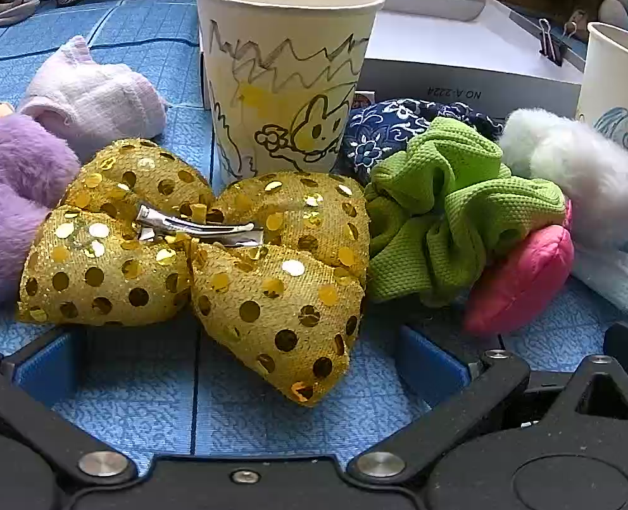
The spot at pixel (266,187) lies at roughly 6.0 inches from the camera.
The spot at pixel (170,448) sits 4.9 inches from the camera.
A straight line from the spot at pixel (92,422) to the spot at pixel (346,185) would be 4.4 inches long.
